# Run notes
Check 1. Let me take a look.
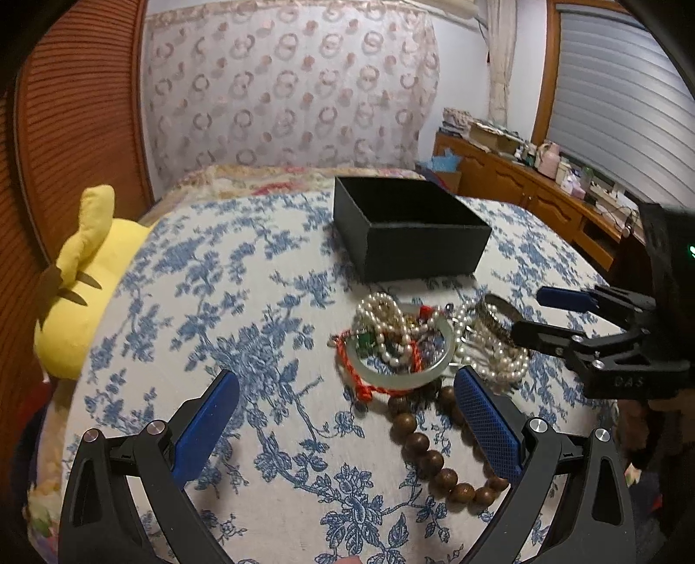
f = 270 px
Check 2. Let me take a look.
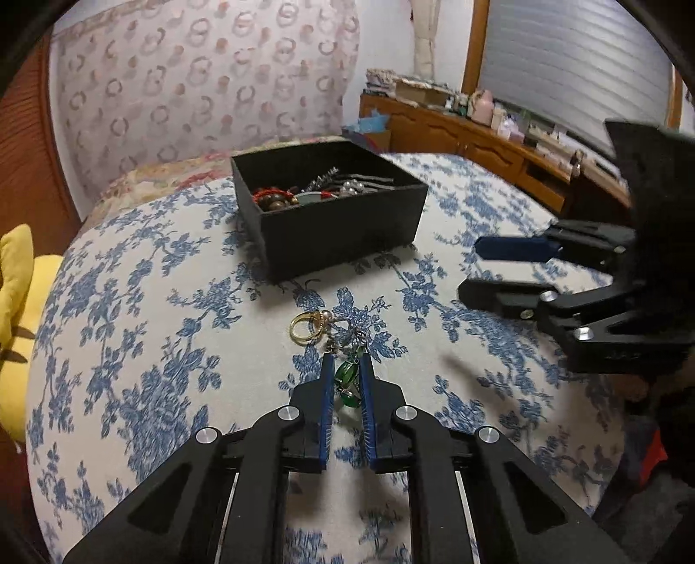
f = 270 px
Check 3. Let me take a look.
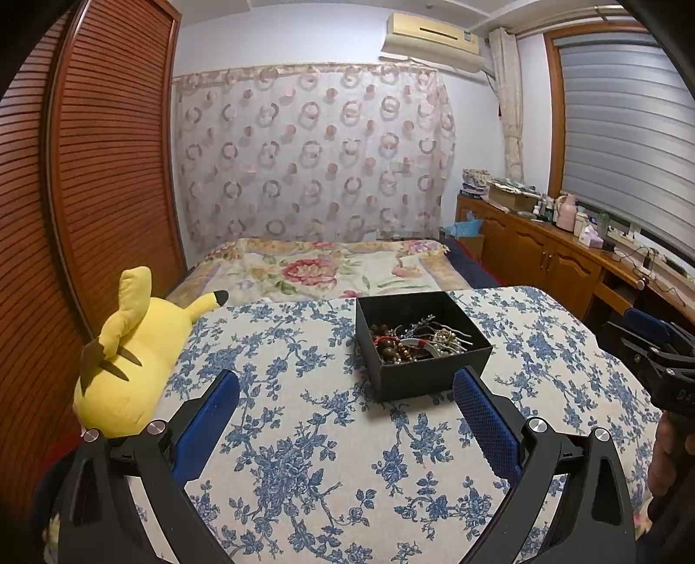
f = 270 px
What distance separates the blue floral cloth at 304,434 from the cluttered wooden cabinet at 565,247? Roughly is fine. 1.6 m.
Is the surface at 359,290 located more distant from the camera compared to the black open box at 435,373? Yes.
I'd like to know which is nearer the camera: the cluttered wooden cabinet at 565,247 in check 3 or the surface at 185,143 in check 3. The cluttered wooden cabinet at 565,247 in check 3.
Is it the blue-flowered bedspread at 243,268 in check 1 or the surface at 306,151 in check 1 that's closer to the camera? The blue-flowered bedspread at 243,268 in check 1.
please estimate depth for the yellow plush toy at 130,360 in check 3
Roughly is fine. 0.4 m.
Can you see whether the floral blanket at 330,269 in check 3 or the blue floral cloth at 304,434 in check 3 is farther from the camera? The floral blanket.
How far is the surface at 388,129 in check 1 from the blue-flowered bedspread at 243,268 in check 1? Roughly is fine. 2.1 m.
